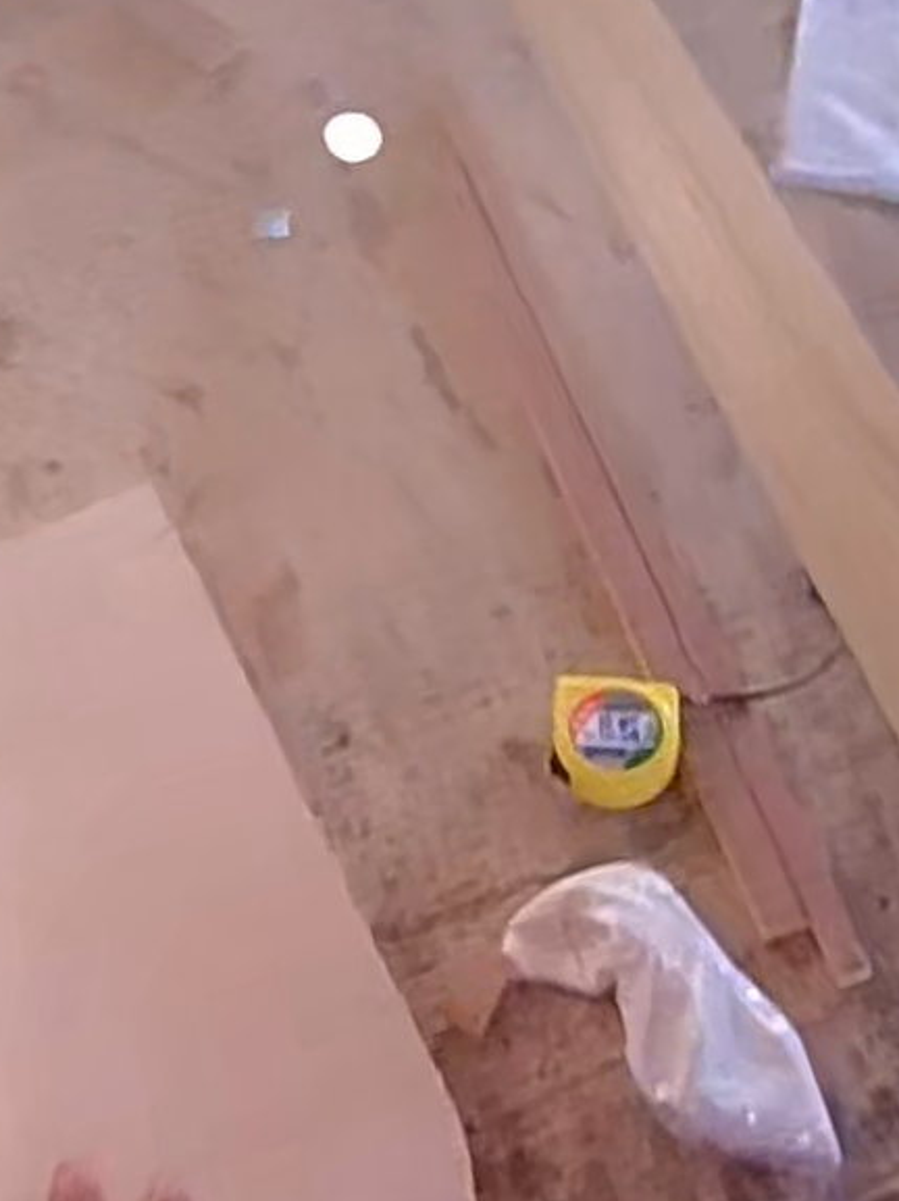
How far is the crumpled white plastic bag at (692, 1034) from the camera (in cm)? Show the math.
Endpoints: (548, 884), (840, 1165)
True size ~ 19.4 cm
Apparent size = sqrt((840 - 548)**2 + (1165 - 884)**2) = 405 px
Focal length ~ 1440 px
Distance = focal length * true size / apparent size = 1440 * 19.4 / 405 = 69.0 cm
